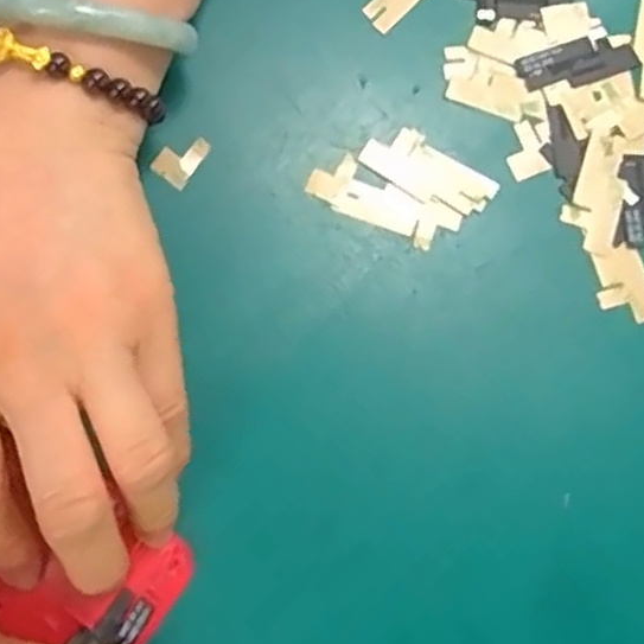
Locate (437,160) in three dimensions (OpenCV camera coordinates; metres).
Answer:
(0.038, -0.054, 0.283)

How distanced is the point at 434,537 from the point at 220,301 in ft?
0.320

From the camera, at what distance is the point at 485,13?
289 mm

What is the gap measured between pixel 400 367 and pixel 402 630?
0.079m

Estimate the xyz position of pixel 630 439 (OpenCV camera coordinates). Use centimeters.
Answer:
(9.3, 3.4, 28.0)

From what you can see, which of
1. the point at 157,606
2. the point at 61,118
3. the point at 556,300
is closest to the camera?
the point at 61,118

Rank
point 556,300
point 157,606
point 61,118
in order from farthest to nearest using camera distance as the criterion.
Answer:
point 556,300 > point 157,606 > point 61,118

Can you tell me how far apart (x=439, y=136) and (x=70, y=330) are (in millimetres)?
139

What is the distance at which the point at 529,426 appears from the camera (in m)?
0.278

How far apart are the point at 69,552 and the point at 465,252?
0.148 meters

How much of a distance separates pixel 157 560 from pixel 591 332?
14.9cm

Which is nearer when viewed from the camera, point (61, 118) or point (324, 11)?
point (61, 118)

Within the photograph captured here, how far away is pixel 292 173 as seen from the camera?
27.7 cm

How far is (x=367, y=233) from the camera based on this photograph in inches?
10.98

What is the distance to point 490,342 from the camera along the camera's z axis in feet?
0.915

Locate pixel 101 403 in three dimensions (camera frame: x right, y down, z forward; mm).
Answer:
(-55, 20, 218)

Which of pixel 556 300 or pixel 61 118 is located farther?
pixel 556 300

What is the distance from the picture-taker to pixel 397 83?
11.19 inches

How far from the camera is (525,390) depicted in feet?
0.920

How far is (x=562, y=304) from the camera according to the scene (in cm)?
28.4

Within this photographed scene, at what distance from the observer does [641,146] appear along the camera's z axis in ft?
0.945

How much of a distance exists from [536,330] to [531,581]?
0.243 ft

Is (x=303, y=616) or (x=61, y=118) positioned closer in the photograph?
(x=61, y=118)
